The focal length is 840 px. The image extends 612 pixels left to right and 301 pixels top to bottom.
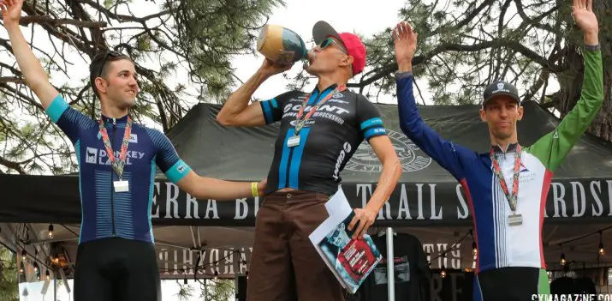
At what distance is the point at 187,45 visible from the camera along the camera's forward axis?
781 centimetres

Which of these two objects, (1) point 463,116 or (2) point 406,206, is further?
(1) point 463,116

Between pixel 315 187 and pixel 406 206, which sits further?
pixel 406 206

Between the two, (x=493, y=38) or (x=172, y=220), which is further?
(x=493, y=38)

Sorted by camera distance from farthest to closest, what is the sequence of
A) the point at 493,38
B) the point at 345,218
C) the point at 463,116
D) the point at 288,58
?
the point at 493,38 → the point at 463,116 → the point at 288,58 → the point at 345,218

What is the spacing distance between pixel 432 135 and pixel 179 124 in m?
3.62

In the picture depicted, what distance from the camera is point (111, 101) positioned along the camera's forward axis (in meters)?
3.51

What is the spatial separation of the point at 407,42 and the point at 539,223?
0.96 metres

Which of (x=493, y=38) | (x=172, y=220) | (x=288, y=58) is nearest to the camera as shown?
(x=288, y=58)

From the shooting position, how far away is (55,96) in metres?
3.44

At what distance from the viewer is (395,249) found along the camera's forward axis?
22.5 feet

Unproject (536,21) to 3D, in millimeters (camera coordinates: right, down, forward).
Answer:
(2180, -1216, 8002)

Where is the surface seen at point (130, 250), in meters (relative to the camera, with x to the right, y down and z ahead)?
(-0.68, 0.39, 3.26)

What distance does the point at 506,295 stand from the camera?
3332mm

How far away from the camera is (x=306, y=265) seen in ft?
10.0

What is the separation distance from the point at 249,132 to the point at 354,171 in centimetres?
116

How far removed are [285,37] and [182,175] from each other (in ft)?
2.62

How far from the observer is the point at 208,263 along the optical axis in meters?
9.88

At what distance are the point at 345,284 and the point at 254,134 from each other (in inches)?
163

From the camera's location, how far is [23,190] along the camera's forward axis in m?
5.61

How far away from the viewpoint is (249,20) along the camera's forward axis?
24.5 feet

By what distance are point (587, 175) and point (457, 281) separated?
9.44 ft

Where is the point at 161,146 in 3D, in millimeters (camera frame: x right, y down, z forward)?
(-613, -18, 3570)
